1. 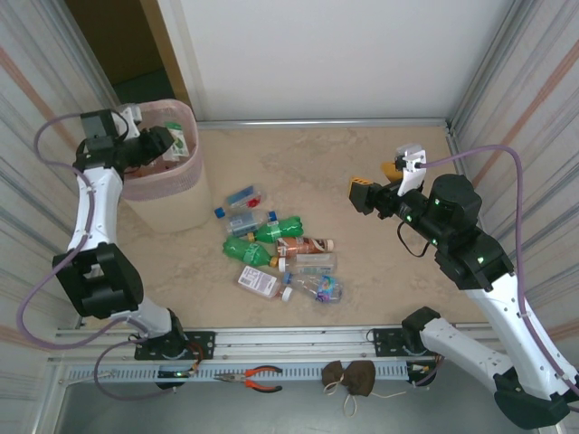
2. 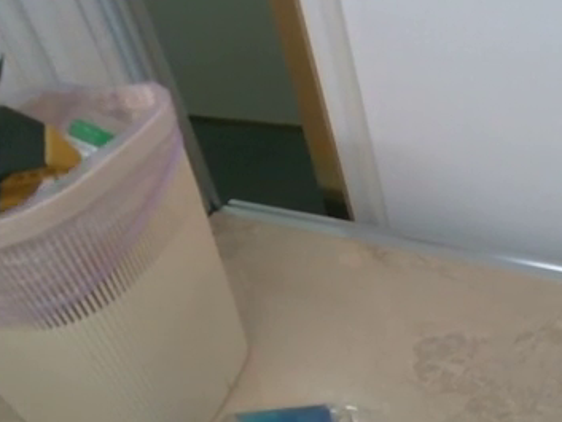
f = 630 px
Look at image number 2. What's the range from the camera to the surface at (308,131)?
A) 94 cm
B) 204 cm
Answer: A
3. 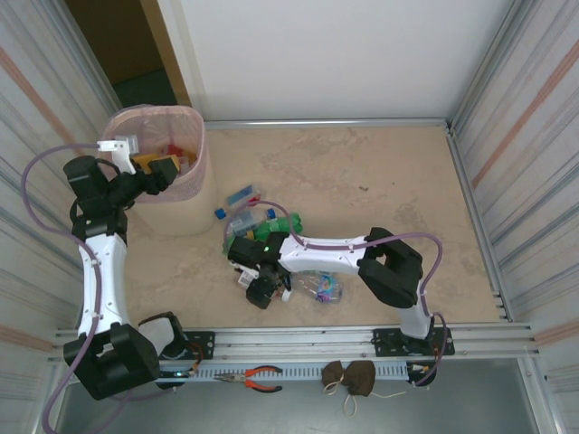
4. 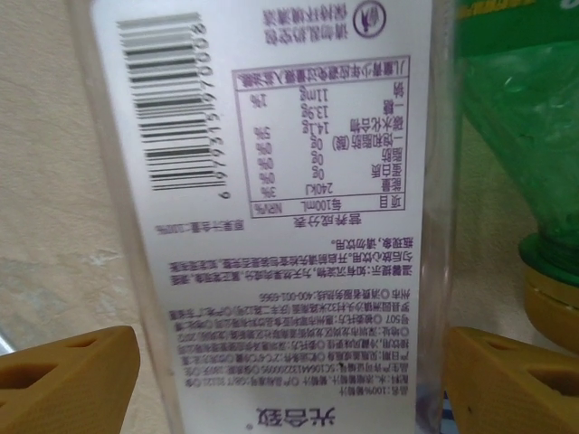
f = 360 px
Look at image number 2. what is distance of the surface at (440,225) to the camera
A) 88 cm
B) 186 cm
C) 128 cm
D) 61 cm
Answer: A
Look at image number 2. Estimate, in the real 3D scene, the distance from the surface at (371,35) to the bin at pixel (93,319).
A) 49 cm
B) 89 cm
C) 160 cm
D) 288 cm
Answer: A
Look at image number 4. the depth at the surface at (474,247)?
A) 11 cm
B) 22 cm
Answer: A
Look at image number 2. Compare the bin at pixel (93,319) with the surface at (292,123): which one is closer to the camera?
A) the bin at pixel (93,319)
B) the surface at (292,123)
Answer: A
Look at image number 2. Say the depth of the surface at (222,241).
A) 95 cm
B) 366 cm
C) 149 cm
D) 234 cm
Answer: A
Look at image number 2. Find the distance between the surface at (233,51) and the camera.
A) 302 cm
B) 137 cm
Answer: A
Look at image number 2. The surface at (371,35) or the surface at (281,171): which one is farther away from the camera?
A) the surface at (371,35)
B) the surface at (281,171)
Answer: B
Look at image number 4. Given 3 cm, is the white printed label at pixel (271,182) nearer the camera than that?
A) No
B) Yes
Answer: A
